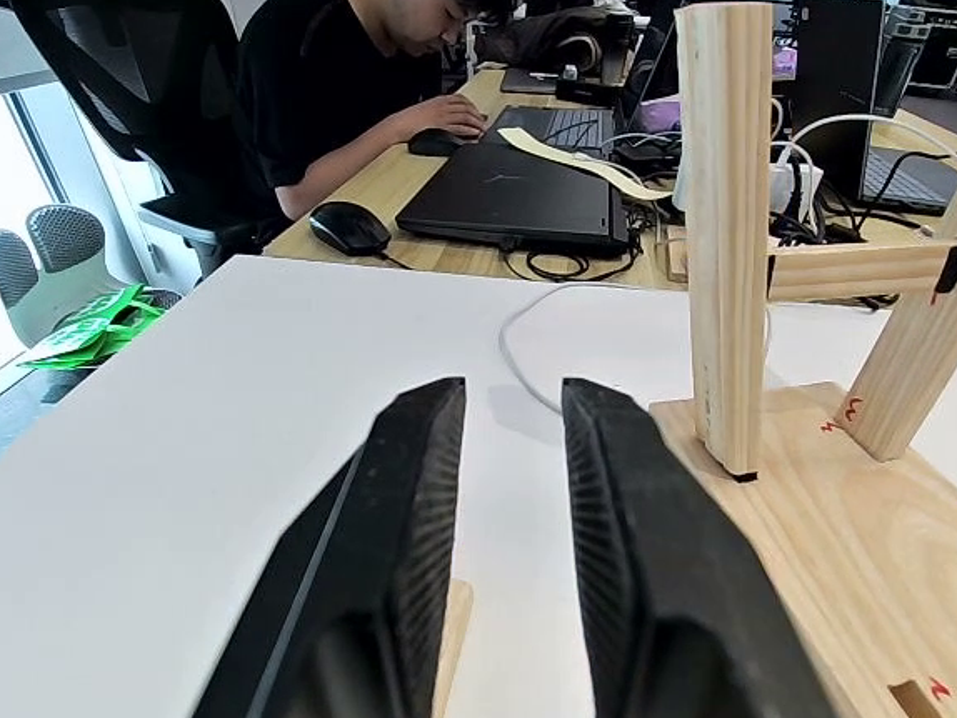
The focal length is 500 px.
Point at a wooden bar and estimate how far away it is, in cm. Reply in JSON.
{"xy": [724, 39], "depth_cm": 17.9}
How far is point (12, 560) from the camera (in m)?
0.254
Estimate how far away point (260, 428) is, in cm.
33.2
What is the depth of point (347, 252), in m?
0.546
